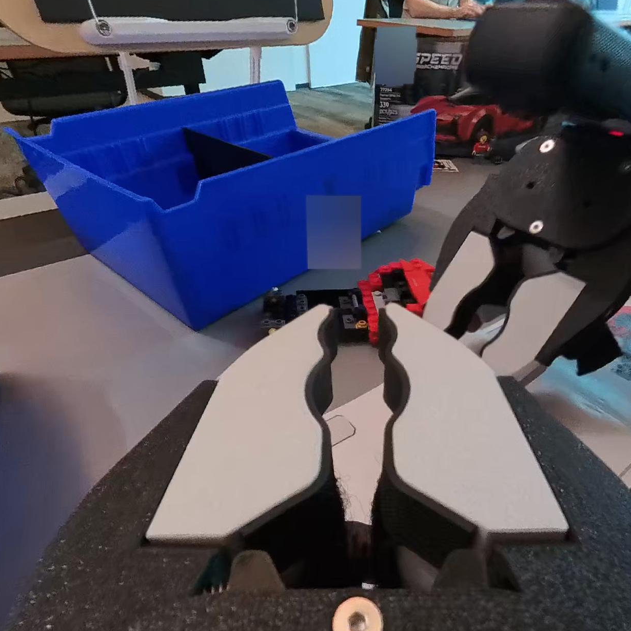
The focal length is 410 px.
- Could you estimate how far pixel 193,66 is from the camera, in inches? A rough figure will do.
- approx. 62 in
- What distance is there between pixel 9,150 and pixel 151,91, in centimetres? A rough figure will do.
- approx. 109 cm
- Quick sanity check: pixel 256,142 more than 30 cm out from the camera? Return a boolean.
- true
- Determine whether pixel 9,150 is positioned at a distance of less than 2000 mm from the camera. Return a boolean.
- false
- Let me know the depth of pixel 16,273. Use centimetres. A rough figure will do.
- approx. 38 cm
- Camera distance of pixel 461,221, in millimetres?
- approx. 226 mm
